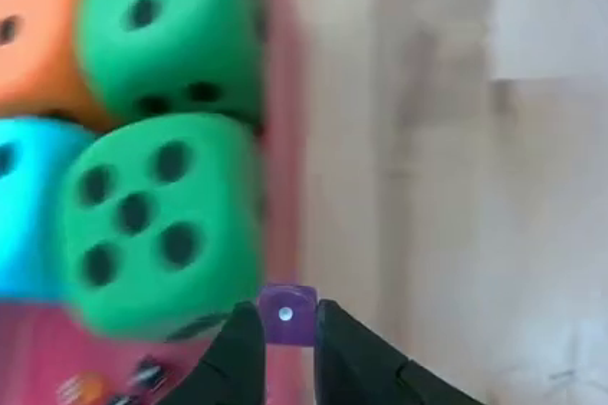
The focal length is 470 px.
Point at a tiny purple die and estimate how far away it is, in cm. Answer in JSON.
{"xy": [288, 300], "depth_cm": 10.2}
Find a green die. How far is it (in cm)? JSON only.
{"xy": [160, 224], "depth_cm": 16.6}
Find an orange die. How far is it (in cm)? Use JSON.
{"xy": [12, 63], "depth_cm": 22.0}
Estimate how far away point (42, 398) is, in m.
0.259
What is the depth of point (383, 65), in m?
0.241
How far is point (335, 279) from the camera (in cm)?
22.0
